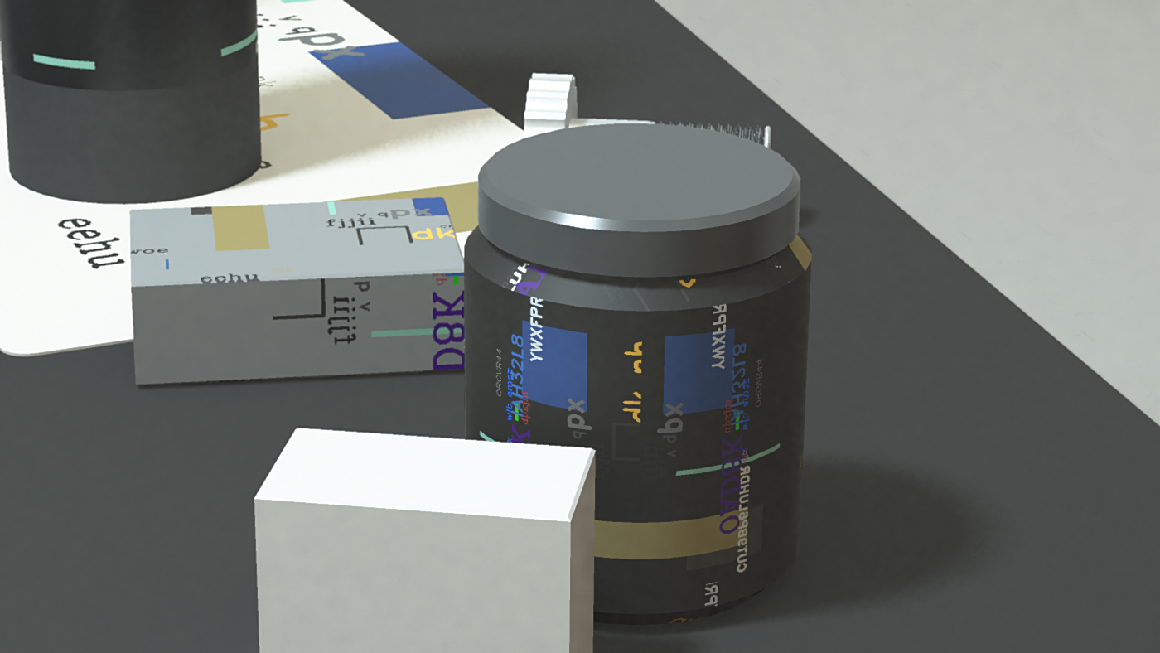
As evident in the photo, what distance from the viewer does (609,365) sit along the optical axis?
66.3cm

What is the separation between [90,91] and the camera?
0.96 m

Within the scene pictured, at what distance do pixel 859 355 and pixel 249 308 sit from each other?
0.18m

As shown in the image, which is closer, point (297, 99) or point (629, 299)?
point (629, 299)

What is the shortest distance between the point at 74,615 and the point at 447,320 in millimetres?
176

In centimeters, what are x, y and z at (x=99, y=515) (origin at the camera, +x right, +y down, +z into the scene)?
(-12.5, 4.9, 74.7)

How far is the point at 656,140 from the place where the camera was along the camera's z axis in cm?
71.0

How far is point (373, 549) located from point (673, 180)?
4.65 inches

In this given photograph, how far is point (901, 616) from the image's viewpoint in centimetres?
69.9

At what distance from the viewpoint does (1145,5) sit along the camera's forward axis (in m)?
4.49

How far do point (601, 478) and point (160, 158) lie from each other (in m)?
0.34

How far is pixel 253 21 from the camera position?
3.240ft

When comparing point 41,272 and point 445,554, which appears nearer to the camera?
point 445,554

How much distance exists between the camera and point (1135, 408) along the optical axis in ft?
2.69

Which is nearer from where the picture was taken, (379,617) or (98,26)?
(379,617)

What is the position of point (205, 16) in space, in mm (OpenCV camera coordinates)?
(-125, -104, 961)

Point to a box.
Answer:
(295, 291)

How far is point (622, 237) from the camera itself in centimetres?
65.4
